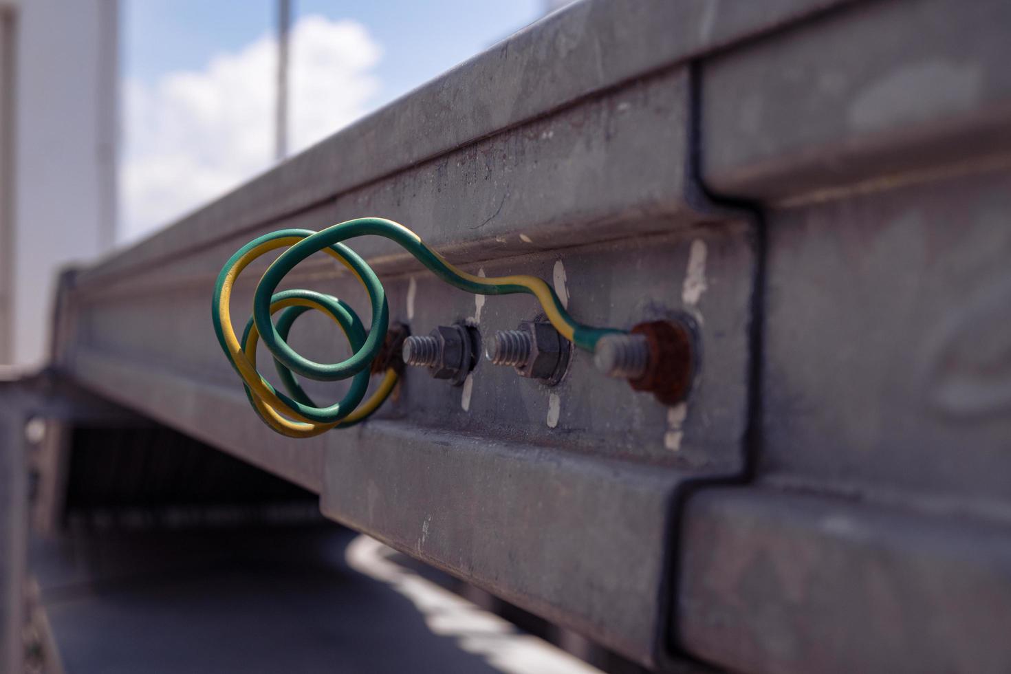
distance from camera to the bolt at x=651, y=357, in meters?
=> Depth: 0.309 m.
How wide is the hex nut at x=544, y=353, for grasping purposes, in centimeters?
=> 1.4 cm, roughly.
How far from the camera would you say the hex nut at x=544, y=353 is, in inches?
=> Roughly 13.8 in.
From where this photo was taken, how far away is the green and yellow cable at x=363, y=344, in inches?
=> Depth: 15.1 in.
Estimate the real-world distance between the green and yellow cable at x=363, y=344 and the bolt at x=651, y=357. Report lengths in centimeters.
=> roughly 10.4 cm
